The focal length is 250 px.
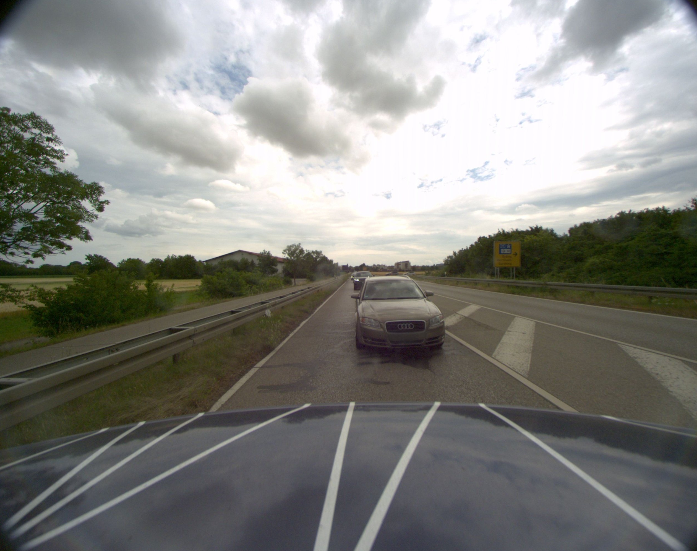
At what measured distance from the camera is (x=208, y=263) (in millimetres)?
76764

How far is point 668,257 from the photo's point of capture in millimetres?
15729

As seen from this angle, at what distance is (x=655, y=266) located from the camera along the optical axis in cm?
1630

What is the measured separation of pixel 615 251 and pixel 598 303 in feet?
46.8

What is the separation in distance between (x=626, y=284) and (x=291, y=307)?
22.4 meters

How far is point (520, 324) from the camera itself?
24.0ft

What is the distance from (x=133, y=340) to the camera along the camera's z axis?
708cm

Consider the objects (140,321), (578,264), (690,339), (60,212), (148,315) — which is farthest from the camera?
(578,264)

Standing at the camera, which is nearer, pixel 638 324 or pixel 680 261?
pixel 638 324

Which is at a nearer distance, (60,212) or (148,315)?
(60,212)

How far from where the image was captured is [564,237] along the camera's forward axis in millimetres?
30395

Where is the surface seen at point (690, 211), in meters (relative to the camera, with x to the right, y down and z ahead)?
(23.33, -4.35, 16.79)

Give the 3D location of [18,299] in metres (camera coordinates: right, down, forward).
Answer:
(-9.38, 0.70, 7.32)

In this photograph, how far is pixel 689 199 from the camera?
1789cm

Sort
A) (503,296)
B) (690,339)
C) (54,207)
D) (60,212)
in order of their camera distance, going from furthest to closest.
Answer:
1. (503,296)
2. (60,212)
3. (54,207)
4. (690,339)

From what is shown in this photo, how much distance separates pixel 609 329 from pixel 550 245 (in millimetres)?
26227

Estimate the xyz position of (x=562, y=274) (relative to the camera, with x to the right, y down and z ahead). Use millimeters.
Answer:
(18500, -74, 21434)

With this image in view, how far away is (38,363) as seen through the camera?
5.38 m

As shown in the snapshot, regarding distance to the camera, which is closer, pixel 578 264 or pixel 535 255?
pixel 578 264

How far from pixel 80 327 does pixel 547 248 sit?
35735 millimetres

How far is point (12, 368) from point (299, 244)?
115 ft

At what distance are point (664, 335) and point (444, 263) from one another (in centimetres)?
4202

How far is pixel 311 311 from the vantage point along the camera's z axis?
35.3 feet
